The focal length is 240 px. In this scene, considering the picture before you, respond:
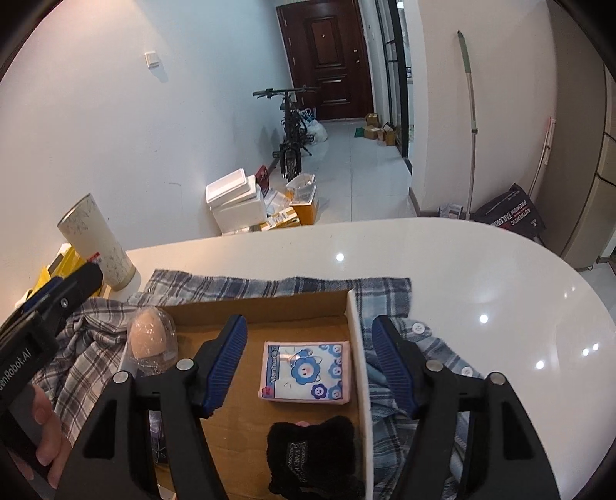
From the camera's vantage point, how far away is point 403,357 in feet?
0.250

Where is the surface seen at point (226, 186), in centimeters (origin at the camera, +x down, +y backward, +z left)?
(-38.3, -119.3, 43.5)

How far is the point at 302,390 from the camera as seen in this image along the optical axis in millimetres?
156

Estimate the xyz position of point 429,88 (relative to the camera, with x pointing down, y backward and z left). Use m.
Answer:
(-0.820, -0.820, -0.594)

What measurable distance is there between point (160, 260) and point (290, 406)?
12.98 inches

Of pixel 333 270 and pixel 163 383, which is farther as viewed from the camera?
pixel 333 270

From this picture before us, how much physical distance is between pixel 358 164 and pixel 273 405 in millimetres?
2236

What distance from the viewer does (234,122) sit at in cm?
151.8

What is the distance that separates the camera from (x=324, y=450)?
108mm

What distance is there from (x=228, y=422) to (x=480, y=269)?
321 mm

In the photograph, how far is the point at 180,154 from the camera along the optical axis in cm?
101.5

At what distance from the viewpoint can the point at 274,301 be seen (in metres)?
0.203

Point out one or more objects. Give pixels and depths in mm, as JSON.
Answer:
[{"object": "white rounded table", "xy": [462, 262], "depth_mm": 249}, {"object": "pink tissue pack", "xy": [306, 371], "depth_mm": 164}, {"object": "cardboard box", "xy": [262, 308], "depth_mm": 210}]

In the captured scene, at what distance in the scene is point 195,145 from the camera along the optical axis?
111.5cm

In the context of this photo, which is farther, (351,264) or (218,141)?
(218,141)

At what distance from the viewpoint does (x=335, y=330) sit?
205mm

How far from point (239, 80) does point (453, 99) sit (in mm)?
1605

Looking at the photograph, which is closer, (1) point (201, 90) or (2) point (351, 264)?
(2) point (351, 264)
